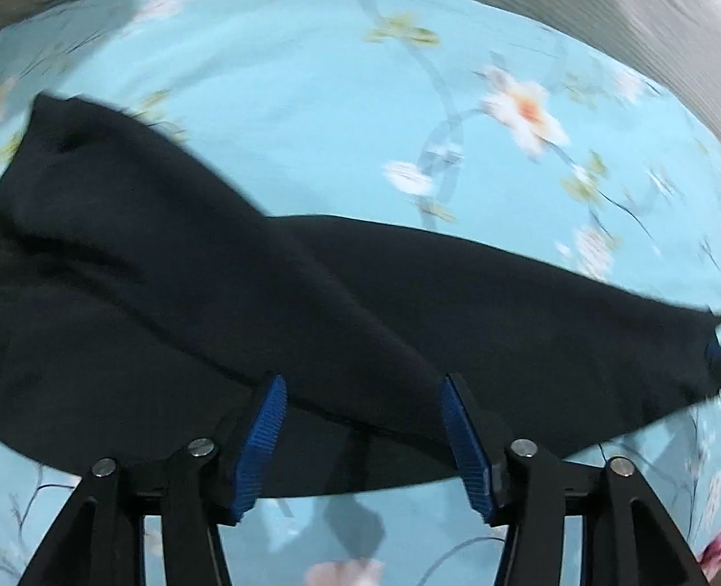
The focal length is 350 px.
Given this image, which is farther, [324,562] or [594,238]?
[594,238]

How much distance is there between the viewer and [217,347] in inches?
7.11

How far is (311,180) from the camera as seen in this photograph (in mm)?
253

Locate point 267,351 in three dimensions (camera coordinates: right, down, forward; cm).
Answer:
(-5.1, 3.2, 18.3)

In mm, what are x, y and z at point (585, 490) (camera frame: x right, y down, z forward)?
(54, 48, 61)

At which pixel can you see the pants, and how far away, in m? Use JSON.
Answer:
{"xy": [154, 294], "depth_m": 0.175}

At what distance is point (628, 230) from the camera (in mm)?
278

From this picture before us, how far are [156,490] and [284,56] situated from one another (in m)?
0.340

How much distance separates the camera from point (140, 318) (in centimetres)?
17.8

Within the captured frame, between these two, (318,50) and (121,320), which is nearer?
(121,320)

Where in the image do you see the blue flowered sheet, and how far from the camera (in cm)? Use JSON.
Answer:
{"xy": [313, 95], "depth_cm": 26.5}

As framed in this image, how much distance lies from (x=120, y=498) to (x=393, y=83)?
1.048 feet

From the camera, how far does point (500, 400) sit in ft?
0.692

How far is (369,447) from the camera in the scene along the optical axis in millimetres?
198

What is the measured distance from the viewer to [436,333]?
212 millimetres

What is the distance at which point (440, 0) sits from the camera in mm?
256

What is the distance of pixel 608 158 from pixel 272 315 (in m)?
0.393

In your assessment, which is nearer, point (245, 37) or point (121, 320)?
point (121, 320)

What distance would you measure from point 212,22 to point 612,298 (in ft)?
1.505
